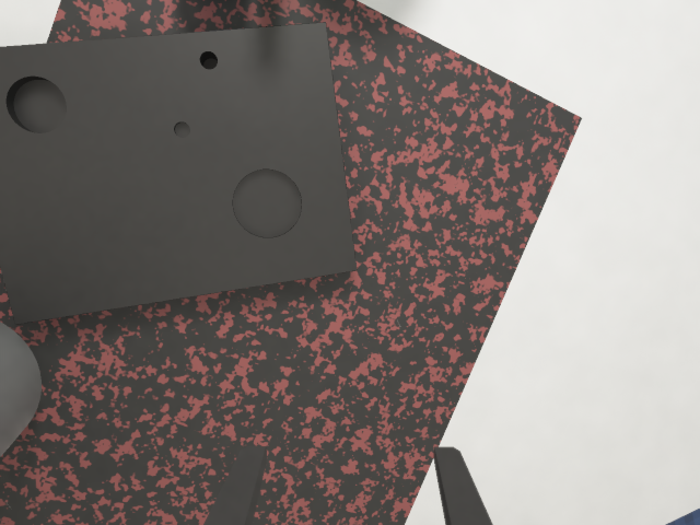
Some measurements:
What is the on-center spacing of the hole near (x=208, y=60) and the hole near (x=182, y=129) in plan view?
4.4 cm
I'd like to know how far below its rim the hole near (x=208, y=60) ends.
1.6 cm
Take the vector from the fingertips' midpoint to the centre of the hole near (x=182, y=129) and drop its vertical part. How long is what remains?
12.0 cm
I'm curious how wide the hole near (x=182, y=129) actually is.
0.9 cm
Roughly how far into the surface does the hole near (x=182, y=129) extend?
0.3 cm
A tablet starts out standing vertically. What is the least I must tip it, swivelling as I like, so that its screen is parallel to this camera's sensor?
77 deg
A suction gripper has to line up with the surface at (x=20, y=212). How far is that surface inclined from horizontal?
0 deg
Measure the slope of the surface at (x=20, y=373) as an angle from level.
87 deg
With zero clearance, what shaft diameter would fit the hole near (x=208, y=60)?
1.0 cm
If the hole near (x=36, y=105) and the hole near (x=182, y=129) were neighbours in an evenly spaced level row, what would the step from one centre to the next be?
8.0 cm
